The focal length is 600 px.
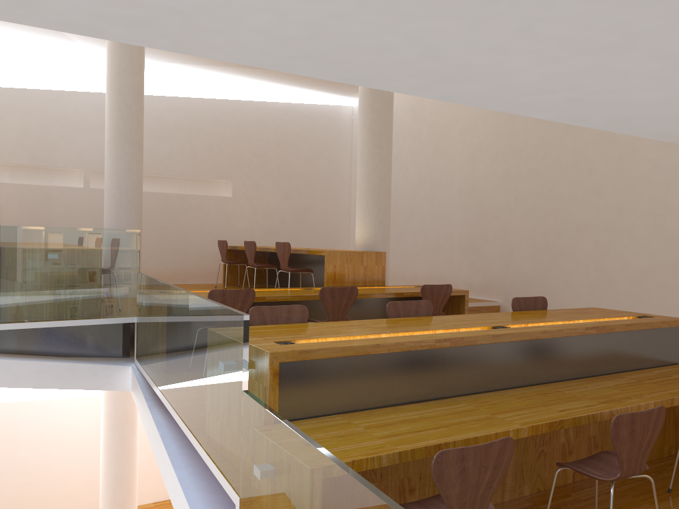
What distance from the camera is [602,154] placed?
21.0 ft

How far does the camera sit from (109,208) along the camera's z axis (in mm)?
6979

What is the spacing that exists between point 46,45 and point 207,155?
103 inches

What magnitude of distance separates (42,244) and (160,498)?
5.73m

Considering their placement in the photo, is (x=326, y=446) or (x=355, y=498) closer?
(x=355, y=498)

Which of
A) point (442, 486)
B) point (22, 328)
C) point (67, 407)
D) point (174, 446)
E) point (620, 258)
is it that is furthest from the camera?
point (67, 407)

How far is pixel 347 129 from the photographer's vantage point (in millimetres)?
10678

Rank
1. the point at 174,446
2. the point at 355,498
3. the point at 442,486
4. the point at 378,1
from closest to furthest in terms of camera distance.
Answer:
the point at 378,1
the point at 355,498
the point at 442,486
the point at 174,446

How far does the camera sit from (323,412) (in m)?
2.74

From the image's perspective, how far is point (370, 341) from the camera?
2923mm

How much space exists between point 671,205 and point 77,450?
26.6ft

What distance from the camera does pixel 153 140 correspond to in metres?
8.97

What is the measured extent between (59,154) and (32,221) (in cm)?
99

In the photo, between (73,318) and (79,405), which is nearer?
(73,318)

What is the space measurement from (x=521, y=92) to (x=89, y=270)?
5.09 m

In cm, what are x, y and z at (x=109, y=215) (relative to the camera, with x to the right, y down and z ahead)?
(-266, -45, 698)

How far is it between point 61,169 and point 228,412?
704 centimetres

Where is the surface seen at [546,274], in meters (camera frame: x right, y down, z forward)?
(2.41, 0.23, 7.02)

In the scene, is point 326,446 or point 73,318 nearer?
point 326,446

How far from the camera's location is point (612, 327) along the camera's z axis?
3775 millimetres

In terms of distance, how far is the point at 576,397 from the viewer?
10.4ft

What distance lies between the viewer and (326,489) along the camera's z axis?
177 centimetres

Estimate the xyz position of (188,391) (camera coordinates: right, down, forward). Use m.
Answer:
(-0.86, 0.78, 3.44)
